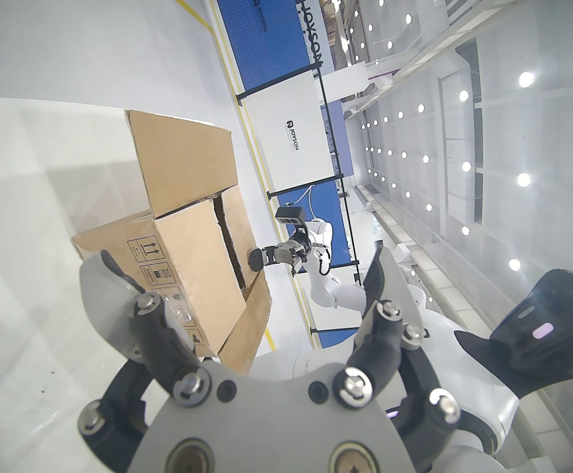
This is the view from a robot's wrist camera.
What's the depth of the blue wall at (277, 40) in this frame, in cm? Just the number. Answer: 256.8
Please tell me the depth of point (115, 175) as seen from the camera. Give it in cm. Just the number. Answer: 38.8
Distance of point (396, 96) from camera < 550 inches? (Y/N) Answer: Y
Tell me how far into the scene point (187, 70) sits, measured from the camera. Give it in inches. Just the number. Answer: 74.9
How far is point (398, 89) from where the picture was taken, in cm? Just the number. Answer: 548.5
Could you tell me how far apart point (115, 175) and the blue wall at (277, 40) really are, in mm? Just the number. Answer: 3254
